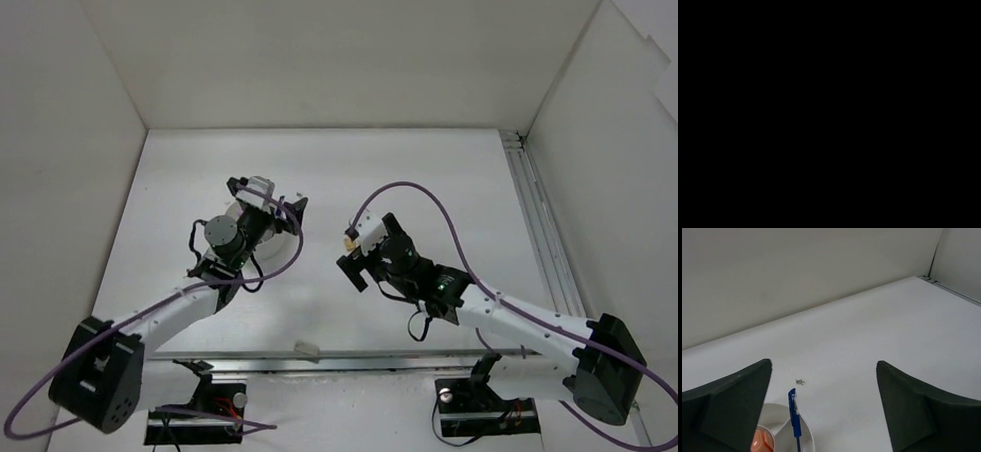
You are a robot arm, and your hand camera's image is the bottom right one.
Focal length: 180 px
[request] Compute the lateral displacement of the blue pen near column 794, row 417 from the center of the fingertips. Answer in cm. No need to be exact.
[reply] It comes to 4 cm left.
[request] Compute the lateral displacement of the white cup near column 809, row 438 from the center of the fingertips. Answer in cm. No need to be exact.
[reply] It comes to 2 cm left.
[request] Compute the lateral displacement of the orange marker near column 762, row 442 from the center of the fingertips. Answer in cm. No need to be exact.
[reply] It comes to 7 cm left.
